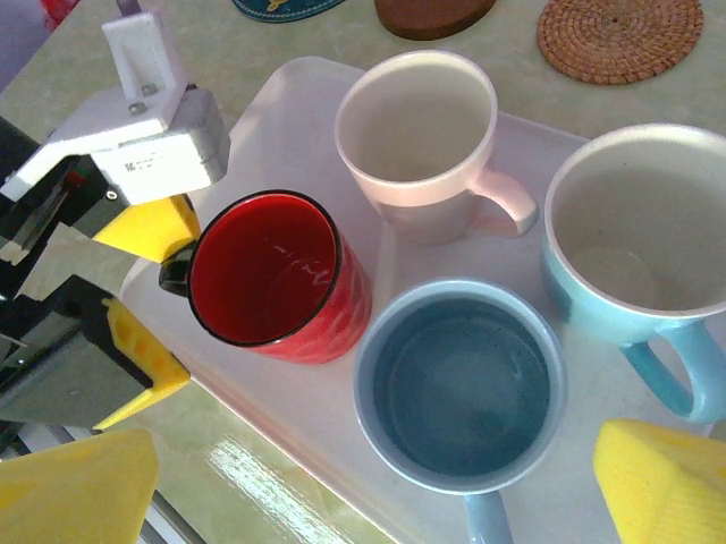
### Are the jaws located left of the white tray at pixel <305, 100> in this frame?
nope

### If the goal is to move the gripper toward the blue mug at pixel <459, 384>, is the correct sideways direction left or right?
right

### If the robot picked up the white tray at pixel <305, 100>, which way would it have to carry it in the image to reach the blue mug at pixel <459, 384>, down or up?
down

